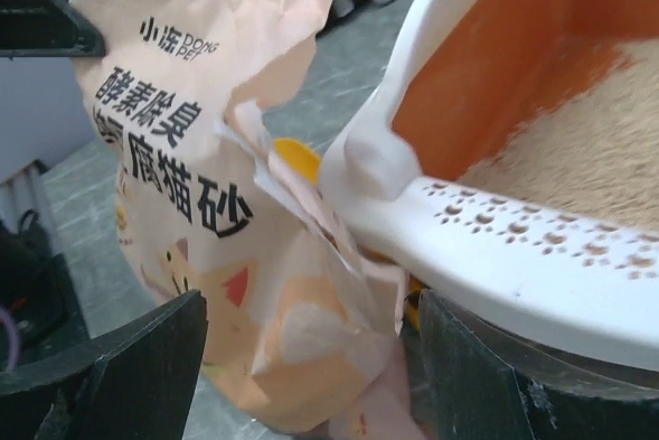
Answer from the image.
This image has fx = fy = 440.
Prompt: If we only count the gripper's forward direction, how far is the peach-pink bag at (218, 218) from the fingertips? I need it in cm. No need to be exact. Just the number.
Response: 5

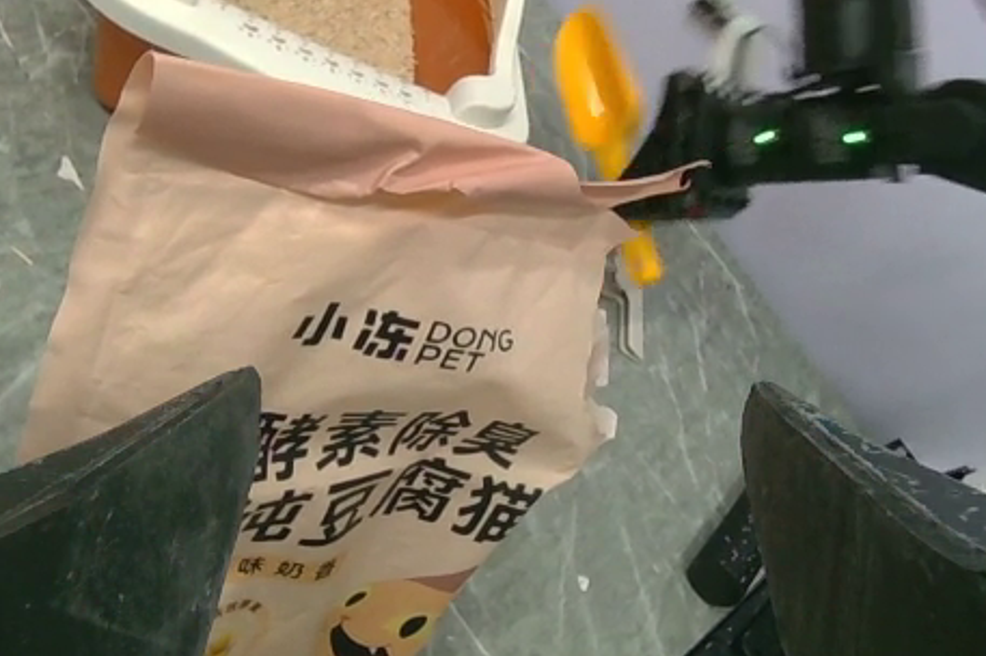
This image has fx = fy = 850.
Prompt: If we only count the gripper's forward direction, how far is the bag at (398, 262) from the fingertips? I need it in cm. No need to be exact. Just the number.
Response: 6

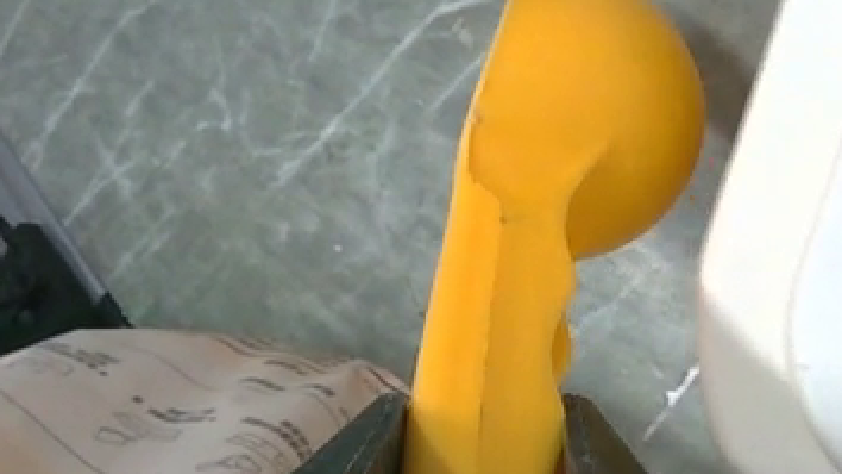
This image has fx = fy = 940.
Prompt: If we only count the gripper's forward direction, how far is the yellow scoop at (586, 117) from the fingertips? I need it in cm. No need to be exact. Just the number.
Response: 6

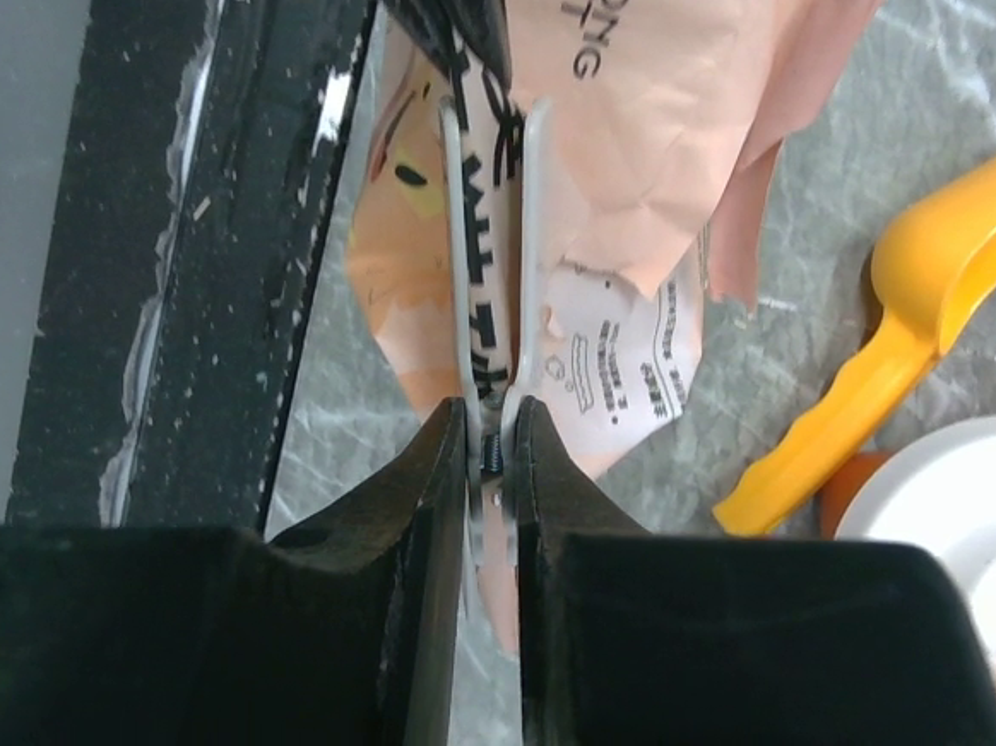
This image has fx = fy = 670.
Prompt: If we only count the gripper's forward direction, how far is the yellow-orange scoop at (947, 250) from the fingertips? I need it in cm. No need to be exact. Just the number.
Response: 10

